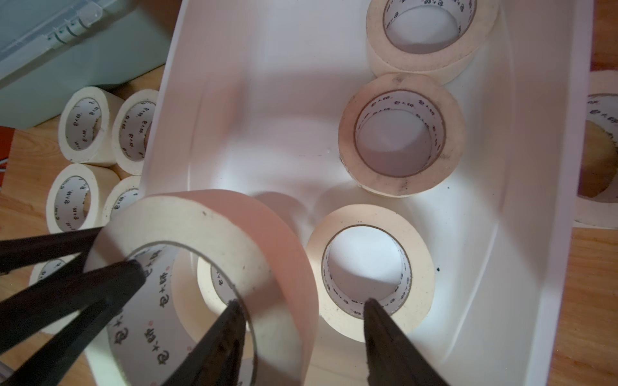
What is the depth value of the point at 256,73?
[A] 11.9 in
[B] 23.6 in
[A] 11.9 in
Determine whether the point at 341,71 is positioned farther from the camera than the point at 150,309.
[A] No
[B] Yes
[B] Yes
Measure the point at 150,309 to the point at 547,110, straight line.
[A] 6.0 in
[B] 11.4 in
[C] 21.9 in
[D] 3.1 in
[B] 11.4 in
